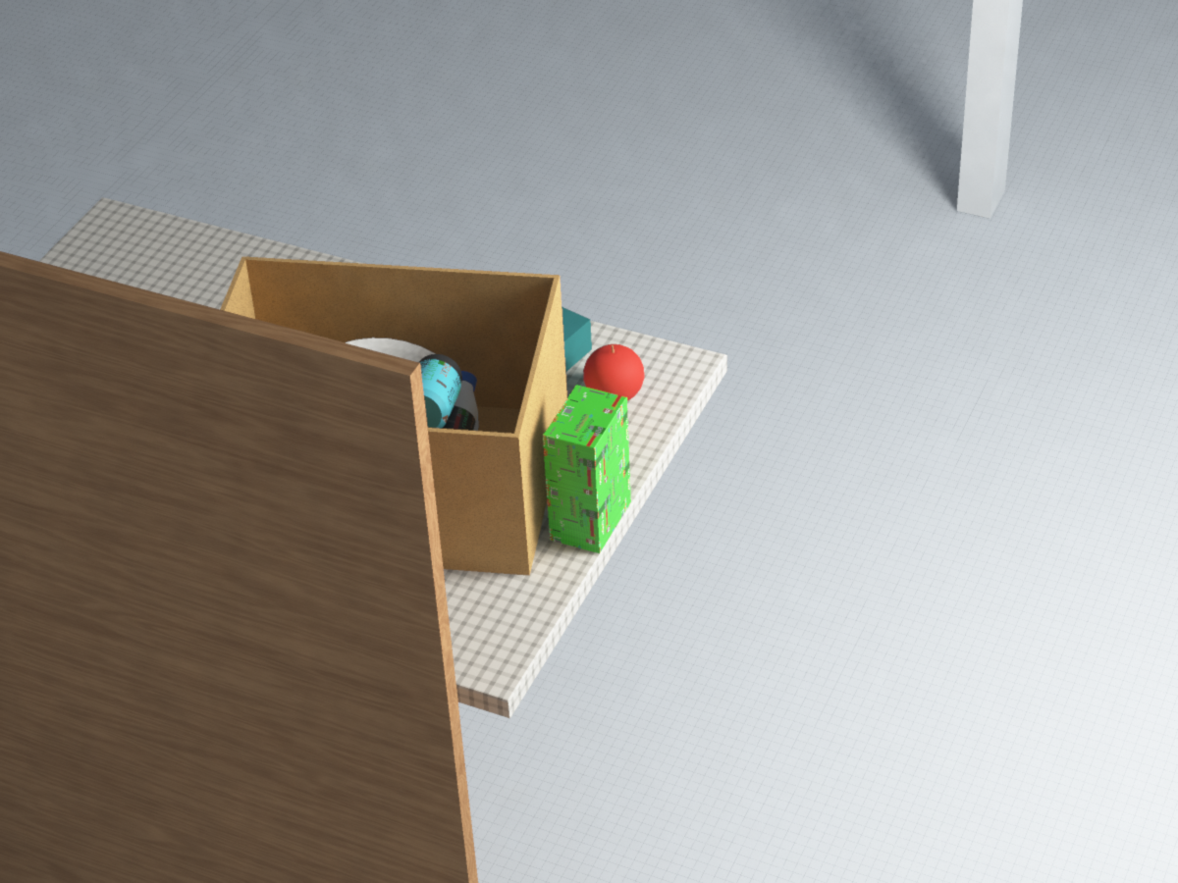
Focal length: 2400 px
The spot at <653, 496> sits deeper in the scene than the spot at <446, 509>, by 1.1 m.
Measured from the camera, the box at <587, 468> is 2.8 m away.
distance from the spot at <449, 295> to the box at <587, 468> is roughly 0.3 m
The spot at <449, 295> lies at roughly 3.0 m from the camera.
